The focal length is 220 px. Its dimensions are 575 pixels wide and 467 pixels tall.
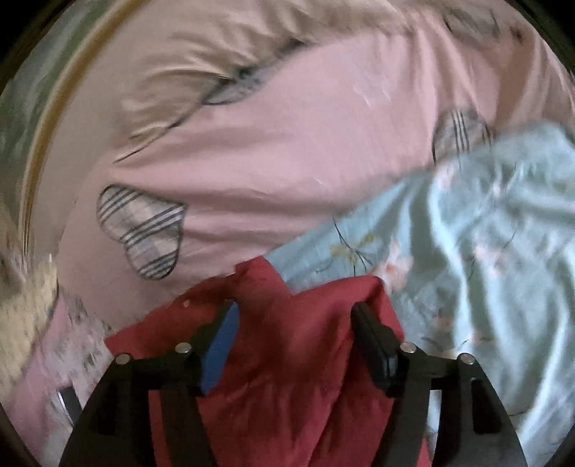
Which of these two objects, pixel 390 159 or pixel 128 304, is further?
pixel 128 304

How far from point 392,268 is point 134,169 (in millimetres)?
397

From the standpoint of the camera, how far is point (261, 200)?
0.303 metres

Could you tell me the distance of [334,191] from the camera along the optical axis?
11.92 inches

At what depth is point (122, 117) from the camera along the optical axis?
0.777ft

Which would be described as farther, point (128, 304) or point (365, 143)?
point (128, 304)

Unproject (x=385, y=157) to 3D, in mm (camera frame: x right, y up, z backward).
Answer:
(135, 127, -282)

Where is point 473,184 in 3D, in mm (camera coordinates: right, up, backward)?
(251, 85, -223)

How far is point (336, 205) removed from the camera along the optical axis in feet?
1.039

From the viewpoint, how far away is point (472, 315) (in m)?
0.156

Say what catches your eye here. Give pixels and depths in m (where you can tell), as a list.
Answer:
- beige pillow [215, 72]: 0.234 m
- jacket [295, 377]
- blue sheet [484, 251]

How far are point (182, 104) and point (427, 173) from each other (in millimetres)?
381

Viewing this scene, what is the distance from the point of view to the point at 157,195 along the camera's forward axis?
0.954 feet

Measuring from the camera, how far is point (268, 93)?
0.251 m

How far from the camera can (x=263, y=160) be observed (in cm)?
28.1

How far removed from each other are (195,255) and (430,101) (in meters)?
0.466

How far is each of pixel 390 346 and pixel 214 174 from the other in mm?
291

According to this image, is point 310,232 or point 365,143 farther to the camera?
point 310,232
